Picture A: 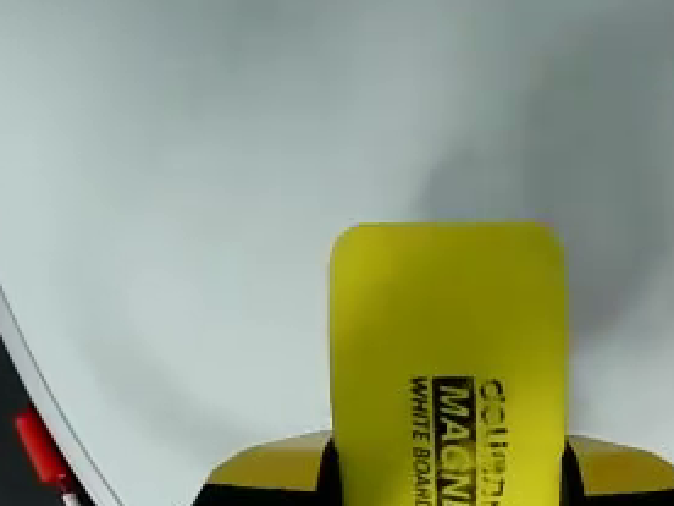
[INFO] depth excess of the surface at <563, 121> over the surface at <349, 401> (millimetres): 61
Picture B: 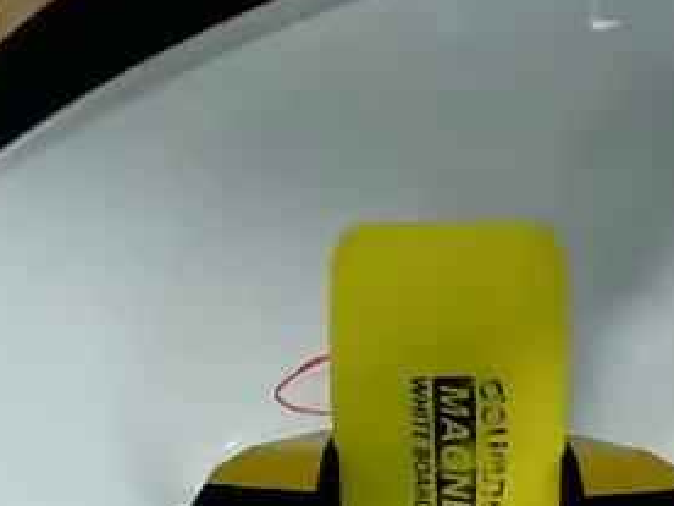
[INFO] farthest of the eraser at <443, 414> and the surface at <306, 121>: surface at <306, 121>
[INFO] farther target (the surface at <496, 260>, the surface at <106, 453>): surface at <106, 453>
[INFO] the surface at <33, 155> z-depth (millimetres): 228
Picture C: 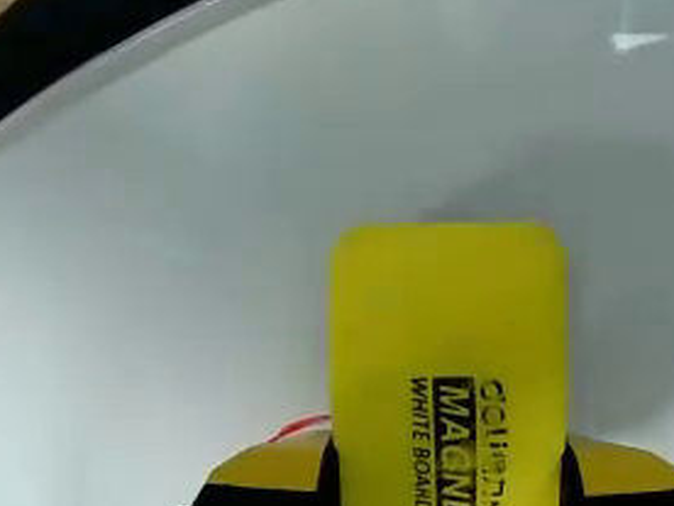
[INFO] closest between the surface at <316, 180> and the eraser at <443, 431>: eraser at <443, 431>
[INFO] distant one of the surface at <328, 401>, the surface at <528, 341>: surface at <328, 401>
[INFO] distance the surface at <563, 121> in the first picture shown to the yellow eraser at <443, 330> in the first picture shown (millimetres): 105
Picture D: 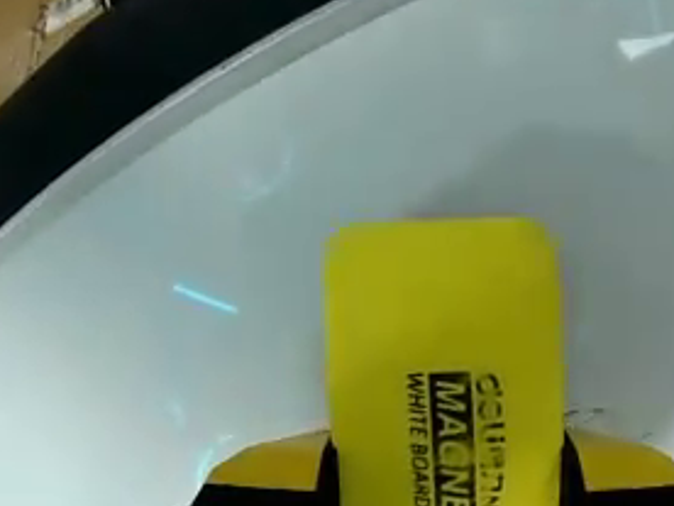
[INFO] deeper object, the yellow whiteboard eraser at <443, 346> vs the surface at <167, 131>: surface at <167, 131>
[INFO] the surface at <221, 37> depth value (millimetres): 177
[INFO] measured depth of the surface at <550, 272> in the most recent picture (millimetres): 97
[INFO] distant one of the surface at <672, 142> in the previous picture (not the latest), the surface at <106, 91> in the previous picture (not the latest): surface at <106, 91> in the previous picture (not the latest)
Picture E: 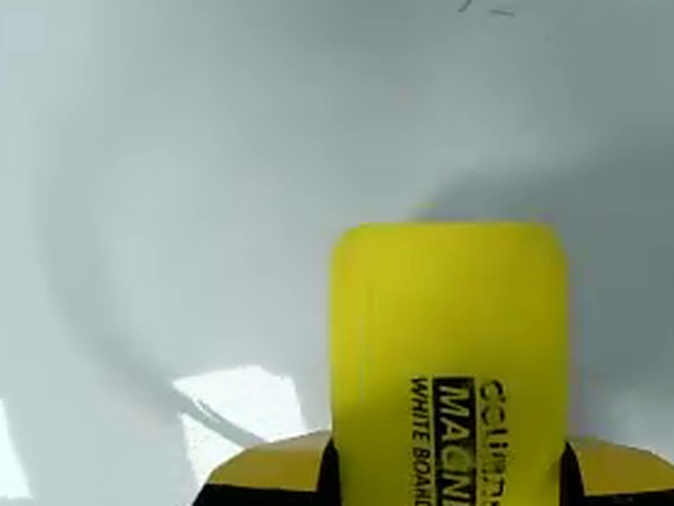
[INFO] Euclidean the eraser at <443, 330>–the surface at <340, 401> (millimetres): 25
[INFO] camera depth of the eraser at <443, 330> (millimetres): 99
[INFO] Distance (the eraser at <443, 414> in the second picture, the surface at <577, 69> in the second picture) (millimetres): 150
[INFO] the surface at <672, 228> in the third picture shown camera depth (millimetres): 121
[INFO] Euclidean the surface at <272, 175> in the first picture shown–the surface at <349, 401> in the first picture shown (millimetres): 113
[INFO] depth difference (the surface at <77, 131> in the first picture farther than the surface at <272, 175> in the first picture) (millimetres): 35
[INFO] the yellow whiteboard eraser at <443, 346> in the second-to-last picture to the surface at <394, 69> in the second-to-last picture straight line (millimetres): 89
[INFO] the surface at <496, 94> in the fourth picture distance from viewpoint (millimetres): 137
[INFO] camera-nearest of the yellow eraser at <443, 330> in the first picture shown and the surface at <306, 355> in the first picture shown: yellow eraser at <443, 330> in the first picture shown
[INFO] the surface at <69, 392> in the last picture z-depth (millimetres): 183
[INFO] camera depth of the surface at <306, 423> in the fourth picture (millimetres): 137
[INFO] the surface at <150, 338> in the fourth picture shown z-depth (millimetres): 159
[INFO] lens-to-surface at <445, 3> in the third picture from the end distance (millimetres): 147
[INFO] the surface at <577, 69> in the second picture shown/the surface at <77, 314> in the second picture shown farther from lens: surface at <77, 314> in the second picture shown
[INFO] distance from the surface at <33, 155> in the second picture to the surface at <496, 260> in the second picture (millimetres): 234
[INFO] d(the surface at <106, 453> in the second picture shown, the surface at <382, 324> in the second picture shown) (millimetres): 173
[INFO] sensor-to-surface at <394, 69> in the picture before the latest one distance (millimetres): 149
